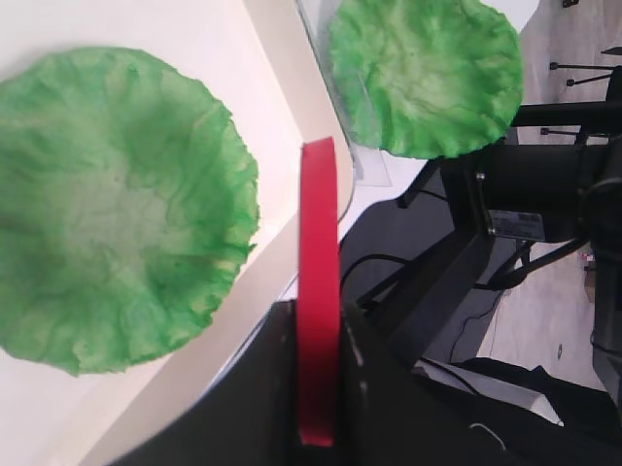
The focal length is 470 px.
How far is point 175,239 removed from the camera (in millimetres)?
198

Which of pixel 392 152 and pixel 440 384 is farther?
pixel 440 384

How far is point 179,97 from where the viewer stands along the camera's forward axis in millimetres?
189

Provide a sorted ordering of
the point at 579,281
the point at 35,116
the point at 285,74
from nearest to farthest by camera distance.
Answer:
1. the point at 35,116
2. the point at 285,74
3. the point at 579,281

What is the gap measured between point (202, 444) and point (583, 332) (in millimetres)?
5449

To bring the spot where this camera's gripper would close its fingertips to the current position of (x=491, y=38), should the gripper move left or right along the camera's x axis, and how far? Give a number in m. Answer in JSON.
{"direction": "right", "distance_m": 0.092}

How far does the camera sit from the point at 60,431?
7.44 inches

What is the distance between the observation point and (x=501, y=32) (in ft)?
0.806

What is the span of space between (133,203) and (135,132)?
27 mm

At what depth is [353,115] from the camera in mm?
286

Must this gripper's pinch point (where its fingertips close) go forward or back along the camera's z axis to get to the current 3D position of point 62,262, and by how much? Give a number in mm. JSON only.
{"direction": "forward", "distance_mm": 43}

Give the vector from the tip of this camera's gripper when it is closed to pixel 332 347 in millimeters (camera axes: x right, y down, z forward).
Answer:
(3, -1, -26)

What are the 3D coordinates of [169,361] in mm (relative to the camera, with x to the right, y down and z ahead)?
(-66, 70, 223)

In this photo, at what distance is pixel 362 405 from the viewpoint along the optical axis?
7.3cm

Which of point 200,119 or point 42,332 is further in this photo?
point 200,119

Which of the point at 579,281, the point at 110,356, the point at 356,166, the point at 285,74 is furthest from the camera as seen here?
the point at 579,281

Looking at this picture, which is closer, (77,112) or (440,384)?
(77,112)

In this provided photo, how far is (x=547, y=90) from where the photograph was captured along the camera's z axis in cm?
324.4

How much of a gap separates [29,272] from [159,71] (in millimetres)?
84

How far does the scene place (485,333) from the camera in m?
2.905

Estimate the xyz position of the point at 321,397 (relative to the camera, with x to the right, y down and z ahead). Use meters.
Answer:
(0.002, 0.037, 0.096)

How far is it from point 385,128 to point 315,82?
8.0 centimetres

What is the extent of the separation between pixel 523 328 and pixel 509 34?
3.552 metres

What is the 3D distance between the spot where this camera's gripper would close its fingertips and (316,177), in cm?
3.8

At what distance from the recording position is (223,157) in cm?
21.1

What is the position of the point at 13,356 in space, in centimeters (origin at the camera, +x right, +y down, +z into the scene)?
(-9.7, 4.7, 15.5)
